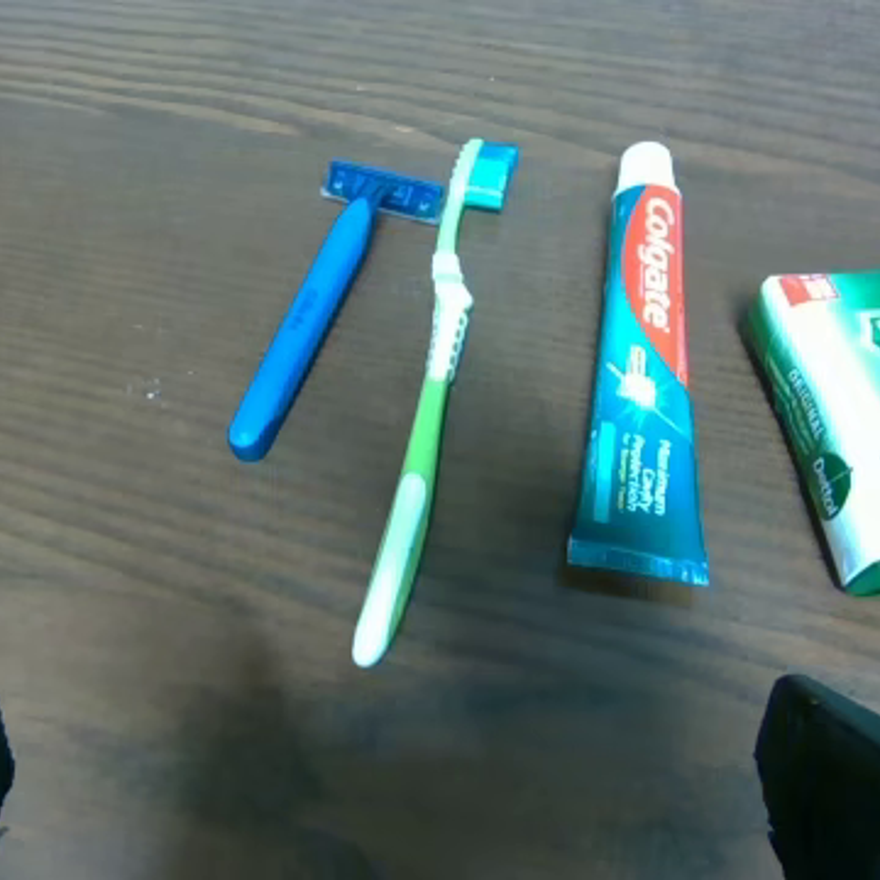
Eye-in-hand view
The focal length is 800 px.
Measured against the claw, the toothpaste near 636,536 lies right.
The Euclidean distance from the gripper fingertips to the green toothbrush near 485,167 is two hundred sixteen millimetres.
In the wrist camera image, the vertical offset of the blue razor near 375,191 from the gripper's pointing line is thirty-one millimetres up.
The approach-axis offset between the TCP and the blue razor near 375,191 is two hundred three millimetres.
